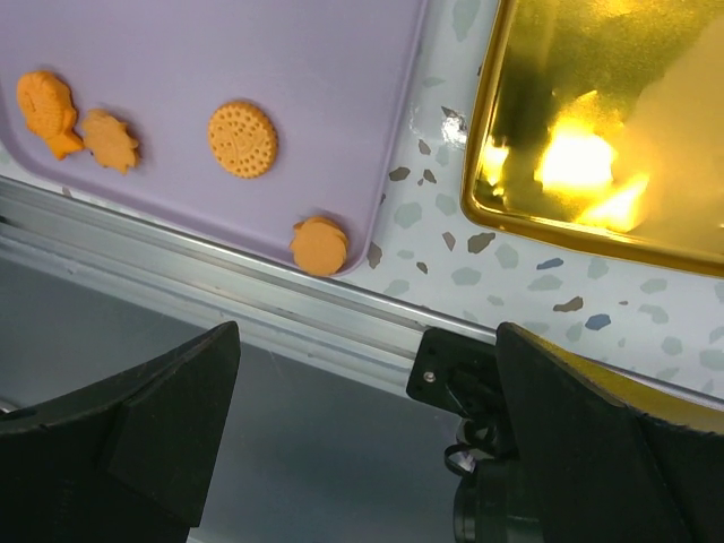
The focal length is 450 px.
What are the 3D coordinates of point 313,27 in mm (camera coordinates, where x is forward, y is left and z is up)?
(249, 32, 142)

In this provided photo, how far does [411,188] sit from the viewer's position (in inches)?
11.16

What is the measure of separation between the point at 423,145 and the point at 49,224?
1.130 ft

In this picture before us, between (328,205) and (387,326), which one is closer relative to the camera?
(328,205)

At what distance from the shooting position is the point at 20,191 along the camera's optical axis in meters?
0.383

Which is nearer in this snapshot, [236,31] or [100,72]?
[236,31]

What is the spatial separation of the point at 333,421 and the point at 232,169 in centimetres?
24.2

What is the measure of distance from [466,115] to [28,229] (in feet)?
1.314

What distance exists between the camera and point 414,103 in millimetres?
257

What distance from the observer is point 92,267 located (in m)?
0.403

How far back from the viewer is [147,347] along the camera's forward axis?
1.426ft

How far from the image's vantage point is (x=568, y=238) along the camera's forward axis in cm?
26.5

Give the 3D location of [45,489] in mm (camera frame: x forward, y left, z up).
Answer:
(61, 45, -29)

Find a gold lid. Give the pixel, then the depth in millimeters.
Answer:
[634,136], 232 millimeters

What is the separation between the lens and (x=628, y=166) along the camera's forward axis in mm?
240

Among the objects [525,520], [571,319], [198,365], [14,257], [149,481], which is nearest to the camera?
[149,481]

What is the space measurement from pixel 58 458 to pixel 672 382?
34.5cm

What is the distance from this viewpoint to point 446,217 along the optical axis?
287 mm
